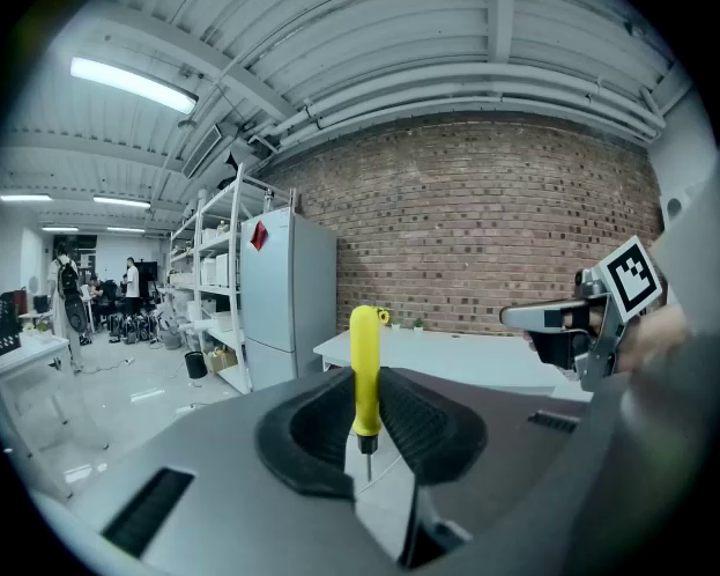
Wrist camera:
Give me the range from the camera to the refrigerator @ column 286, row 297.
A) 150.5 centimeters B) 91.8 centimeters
B
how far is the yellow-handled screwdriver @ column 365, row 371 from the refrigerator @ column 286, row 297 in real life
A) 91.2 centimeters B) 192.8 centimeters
A
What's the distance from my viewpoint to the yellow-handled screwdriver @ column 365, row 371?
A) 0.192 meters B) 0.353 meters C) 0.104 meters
C
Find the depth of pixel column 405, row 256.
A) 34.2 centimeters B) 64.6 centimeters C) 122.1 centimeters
C
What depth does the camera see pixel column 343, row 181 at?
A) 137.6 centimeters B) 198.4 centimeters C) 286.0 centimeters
A
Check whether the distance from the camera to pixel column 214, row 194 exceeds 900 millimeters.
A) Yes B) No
A
